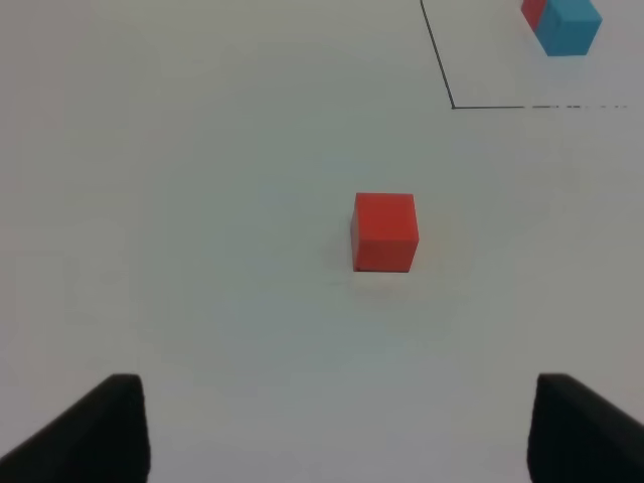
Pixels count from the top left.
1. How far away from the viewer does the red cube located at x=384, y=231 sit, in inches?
15in
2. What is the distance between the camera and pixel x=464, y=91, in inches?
21in
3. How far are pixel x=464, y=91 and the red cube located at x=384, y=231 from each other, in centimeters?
23cm
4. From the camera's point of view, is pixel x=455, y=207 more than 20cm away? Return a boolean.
true
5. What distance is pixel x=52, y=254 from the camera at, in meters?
0.40m
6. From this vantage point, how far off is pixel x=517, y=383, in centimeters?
36cm
